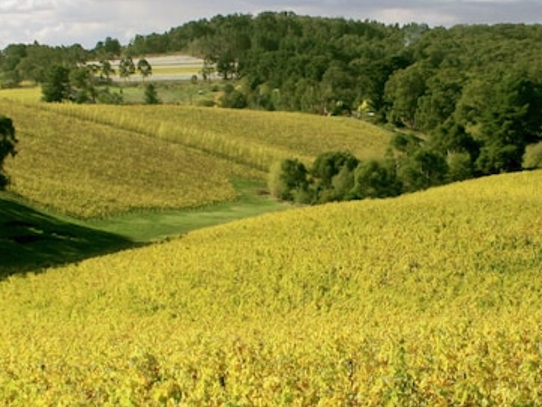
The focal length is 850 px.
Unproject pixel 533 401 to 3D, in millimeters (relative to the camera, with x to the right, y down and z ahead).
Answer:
(4454, 3361, 13942)

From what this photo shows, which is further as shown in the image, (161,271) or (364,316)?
(161,271)

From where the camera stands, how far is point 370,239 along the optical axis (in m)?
43.5

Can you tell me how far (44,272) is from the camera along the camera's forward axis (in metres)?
45.5

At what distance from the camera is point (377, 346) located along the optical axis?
20488 millimetres

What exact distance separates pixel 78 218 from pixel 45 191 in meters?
6.17

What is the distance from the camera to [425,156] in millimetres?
78110

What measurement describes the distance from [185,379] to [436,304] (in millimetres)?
16149

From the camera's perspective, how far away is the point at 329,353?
61.8 ft

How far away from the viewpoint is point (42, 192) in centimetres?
7358

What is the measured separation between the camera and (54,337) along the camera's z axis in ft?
90.6

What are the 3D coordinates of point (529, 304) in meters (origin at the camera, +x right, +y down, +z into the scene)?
(8.99, 3.50, 28.70)

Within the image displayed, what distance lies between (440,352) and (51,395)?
7.80m

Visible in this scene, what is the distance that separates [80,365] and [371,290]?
617 inches

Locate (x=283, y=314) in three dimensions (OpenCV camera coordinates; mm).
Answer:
(499, 4159, 31702)

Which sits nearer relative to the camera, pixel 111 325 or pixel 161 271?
pixel 111 325

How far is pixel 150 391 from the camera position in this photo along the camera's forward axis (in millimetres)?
17520

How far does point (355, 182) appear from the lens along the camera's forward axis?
76.2 meters

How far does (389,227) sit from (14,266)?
23.2 metres

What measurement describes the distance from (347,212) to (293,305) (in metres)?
21.0
